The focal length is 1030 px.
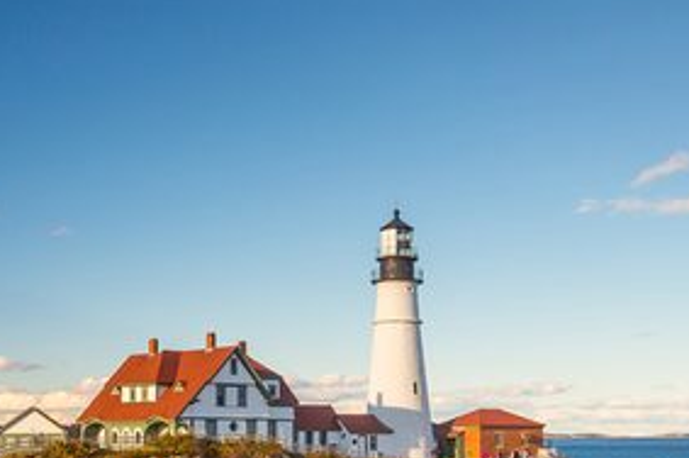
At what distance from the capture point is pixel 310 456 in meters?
50.0

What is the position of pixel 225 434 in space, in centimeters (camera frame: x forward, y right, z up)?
(5300, -617, -1079)

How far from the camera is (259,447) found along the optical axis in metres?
48.0

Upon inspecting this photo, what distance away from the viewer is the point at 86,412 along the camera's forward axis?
54945mm

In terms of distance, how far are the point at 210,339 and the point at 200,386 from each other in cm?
633

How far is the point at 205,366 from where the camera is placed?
53871 millimetres

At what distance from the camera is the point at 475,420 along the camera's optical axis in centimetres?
7374

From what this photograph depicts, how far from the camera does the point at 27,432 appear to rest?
52.1 m

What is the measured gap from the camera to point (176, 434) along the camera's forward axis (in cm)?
4938

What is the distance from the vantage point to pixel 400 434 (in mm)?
60564

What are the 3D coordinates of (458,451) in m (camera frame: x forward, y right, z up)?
(69.09, 7.81, -15.32)

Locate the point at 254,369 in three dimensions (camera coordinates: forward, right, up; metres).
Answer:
(55.87, -4.88, -7.76)

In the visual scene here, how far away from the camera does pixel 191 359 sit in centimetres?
5558
